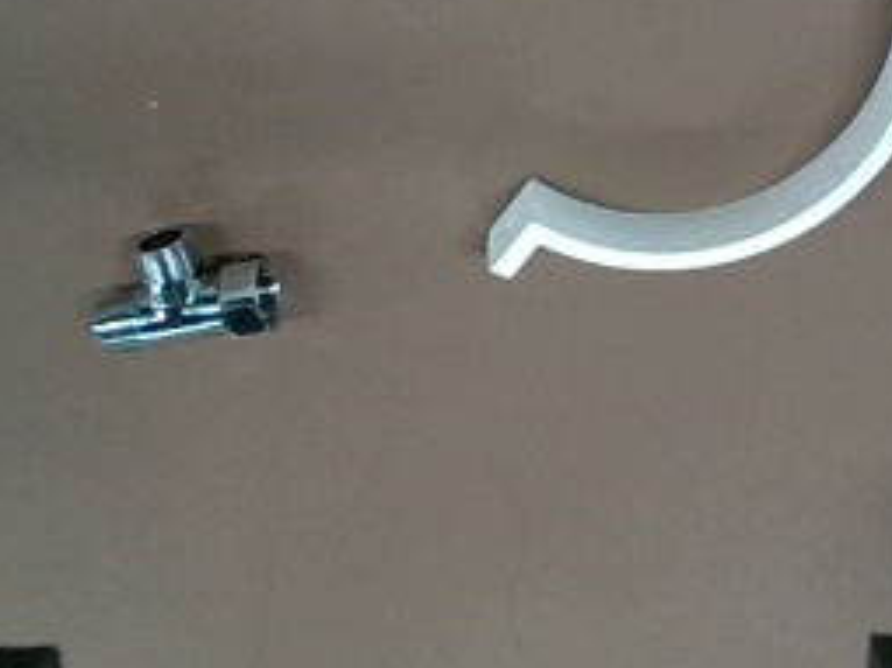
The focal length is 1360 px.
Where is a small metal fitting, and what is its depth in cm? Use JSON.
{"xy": [194, 302], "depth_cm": 43.9}
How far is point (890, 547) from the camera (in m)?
0.51
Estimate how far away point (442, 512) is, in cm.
49.7
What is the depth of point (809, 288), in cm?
46.2
